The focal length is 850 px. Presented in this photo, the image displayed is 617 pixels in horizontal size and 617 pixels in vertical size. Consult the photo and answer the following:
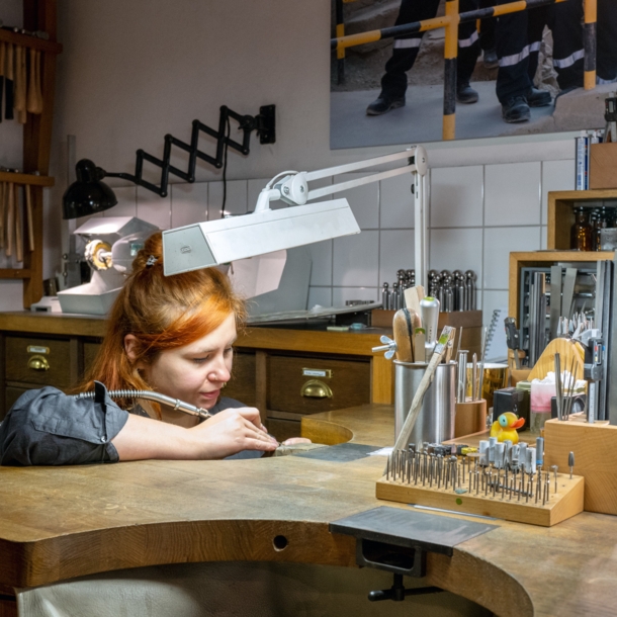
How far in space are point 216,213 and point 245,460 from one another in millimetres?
2187

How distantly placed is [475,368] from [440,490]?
0.47 m

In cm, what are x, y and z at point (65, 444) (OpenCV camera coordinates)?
(-37, 20, 128)

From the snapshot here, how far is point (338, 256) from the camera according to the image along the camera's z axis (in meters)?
3.14

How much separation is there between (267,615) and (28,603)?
1.10ft

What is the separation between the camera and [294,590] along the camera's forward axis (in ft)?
3.84

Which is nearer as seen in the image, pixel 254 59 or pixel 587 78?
pixel 587 78

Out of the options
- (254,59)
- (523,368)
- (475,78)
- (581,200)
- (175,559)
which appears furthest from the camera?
(254,59)

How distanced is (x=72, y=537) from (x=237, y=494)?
242mm

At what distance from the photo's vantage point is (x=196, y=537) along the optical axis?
3.31 feet

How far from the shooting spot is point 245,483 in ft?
3.89

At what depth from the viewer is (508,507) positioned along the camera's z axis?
40.6 inches

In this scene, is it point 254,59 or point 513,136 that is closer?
point 513,136

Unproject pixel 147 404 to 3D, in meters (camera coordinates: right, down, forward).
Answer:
(-0.31, 0.18, 1.61)

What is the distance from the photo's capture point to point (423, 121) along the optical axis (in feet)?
9.53

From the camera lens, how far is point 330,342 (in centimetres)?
251

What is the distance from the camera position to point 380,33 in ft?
9.79

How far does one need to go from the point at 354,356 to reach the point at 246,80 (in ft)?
4.57

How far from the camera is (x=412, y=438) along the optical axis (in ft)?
4.34

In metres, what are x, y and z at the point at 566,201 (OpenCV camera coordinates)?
(0.72, -0.30, 2.37)

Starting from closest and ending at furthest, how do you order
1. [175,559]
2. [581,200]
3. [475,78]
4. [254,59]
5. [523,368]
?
1. [175,559]
2. [523,368]
3. [581,200]
4. [475,78]
5. [254,59]

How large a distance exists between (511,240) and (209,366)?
4.89ft

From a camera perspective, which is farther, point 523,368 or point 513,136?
point 513,136
